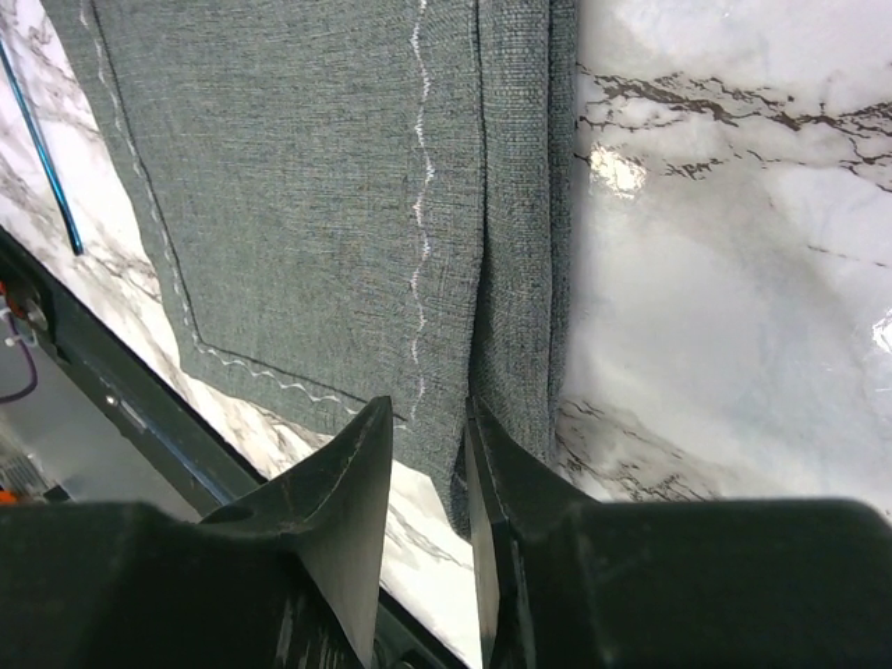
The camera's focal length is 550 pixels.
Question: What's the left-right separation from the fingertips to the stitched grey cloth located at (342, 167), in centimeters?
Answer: left by 3.1 cm

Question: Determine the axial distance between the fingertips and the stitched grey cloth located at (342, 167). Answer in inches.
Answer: 3.4 in

